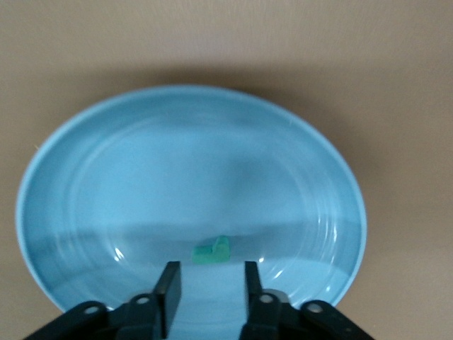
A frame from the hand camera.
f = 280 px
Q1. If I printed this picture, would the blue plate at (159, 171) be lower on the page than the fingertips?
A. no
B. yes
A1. A. no

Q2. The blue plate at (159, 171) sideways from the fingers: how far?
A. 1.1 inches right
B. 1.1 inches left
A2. B. 1.1 inches left

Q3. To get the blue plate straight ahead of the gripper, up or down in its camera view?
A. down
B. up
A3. B. up

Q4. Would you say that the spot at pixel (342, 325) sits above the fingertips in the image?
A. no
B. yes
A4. A. no

